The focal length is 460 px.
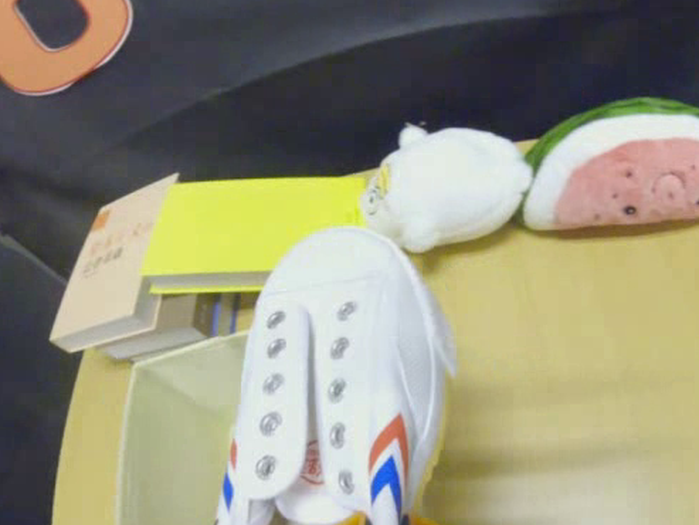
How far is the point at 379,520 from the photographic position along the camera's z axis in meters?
0.111

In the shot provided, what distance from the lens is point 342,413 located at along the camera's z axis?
5.43 inches

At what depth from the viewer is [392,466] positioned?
121 mm

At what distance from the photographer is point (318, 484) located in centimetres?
12.9

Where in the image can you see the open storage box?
[165,453]

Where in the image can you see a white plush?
(448,186)

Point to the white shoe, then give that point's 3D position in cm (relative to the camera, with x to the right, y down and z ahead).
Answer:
[335, 382], at (-0.5, 4.5, 14.7)

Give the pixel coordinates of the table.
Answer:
[675, 410]

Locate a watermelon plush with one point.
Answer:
(644, 169)
